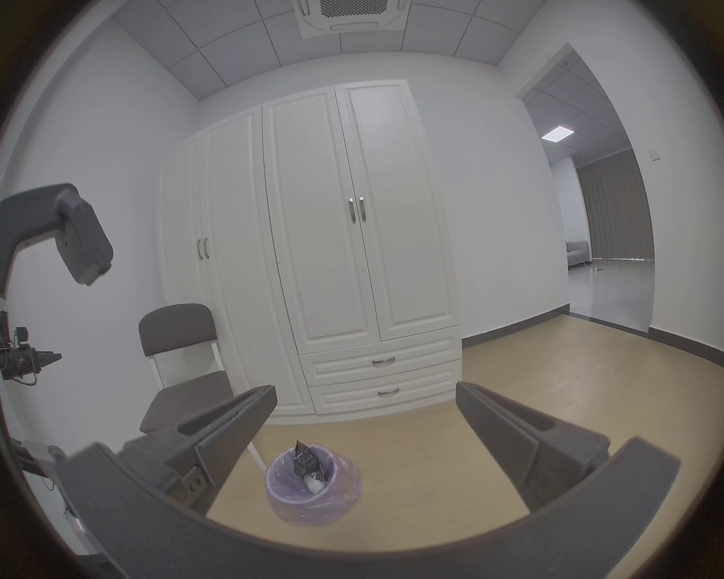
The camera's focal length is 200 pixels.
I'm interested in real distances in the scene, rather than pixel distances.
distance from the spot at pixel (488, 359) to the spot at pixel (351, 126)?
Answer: 1682 millimetres.
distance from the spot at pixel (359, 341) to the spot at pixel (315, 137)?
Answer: 987 millimetres.
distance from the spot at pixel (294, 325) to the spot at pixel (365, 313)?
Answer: 332 millimetres.
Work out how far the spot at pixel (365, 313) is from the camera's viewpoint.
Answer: 872 millimetres.
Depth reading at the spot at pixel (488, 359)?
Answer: 1243 millimetres.
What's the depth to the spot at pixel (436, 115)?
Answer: 1254 millimetres.
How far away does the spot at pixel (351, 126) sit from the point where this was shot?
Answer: 760 millimetres.
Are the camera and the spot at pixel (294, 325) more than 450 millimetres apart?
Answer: Yes.
